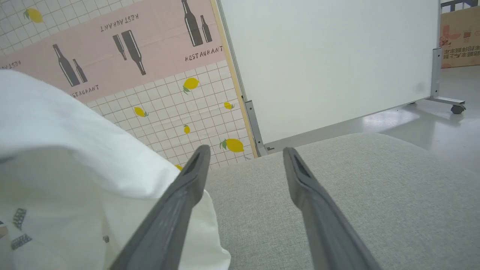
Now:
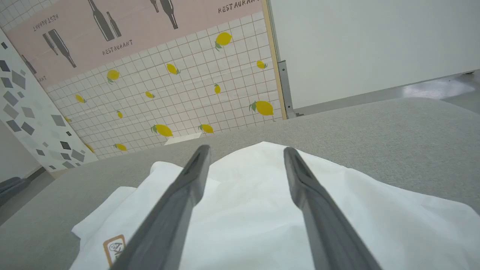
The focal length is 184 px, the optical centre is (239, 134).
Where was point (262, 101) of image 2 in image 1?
[232, 139]
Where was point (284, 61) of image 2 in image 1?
[250, 101]
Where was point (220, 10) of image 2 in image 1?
[187, 59]
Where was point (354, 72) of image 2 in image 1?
[314, 108]
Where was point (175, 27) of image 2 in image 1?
[143, 74]
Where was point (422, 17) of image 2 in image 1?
[364, 60]
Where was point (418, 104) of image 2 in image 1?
[363, 140]
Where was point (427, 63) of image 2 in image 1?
[375, 98]
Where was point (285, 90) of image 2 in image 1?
[254, 127]
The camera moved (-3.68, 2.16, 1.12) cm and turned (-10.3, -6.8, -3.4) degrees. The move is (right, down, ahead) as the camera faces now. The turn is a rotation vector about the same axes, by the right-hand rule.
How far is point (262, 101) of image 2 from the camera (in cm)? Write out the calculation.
Match in image 1: (232, 139)
Lens distortion: small
Corrected for the turn = (232, 139) rotated by (10.3, 6.8, 3.4) degrees = (255, 106)
Shift in x = 255 - 262 = -7 px, too small to triangulate
Depth ≈ 92.0 cm
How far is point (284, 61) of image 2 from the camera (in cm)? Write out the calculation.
Match in image 1: (250, 101)
Lens distortion: small
Corrected for the turn = (250, 101) rotated by (10.3, 6.8, 3.4) degrees = (276, 66)
Shift in x = 276 - 284 = -8 px, too small to triangulate
Depth ≈ 95.6 cm
